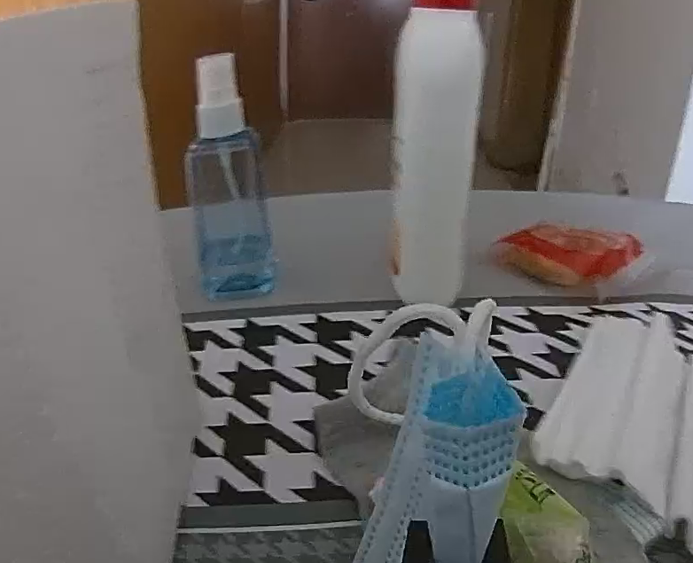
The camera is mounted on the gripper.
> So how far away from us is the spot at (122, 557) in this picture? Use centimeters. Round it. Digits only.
12
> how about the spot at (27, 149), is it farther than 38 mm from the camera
yes
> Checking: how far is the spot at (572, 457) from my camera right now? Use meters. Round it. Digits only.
0.15
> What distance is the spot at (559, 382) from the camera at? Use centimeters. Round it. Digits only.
22
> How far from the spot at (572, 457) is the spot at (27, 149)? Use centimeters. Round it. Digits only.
17
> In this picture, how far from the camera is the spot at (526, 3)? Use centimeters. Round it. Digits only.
226
